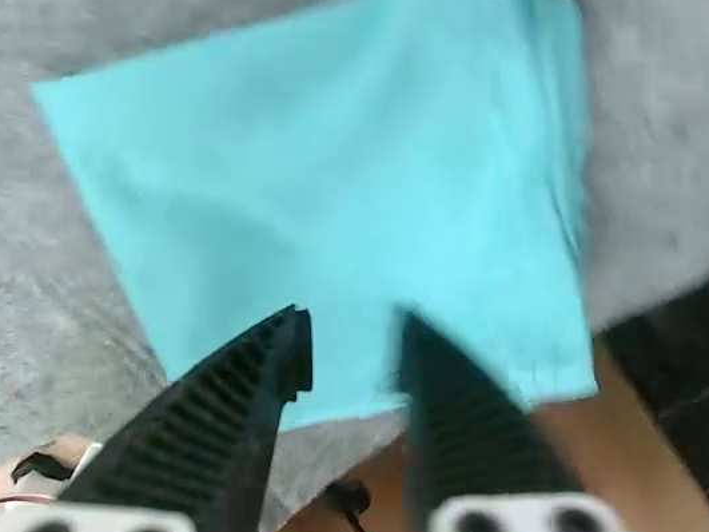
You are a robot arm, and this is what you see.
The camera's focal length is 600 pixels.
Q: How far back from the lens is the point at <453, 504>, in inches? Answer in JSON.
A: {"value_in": 3.1}
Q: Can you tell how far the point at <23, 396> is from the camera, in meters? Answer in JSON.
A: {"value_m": 0.264}
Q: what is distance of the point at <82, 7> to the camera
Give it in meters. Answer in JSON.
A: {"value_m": 0.193}
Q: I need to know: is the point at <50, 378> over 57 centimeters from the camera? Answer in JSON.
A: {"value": false}
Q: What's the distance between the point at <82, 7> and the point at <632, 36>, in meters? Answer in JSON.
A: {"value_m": 0.178}
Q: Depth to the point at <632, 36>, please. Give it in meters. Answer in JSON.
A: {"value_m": 0.196}
